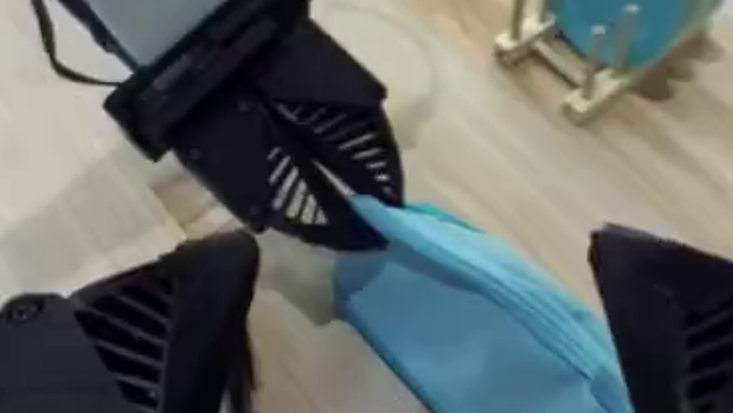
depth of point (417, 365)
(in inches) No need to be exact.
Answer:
14 in or so.
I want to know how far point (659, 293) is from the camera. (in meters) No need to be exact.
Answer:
Approximately 0.15 m.
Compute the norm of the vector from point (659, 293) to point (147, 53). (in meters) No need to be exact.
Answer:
About 0.23 m.
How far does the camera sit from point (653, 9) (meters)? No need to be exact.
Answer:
It's about 0.41 m away.
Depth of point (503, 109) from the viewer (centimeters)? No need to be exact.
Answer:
48 cm from the camera.
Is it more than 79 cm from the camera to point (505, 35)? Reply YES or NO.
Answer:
NO
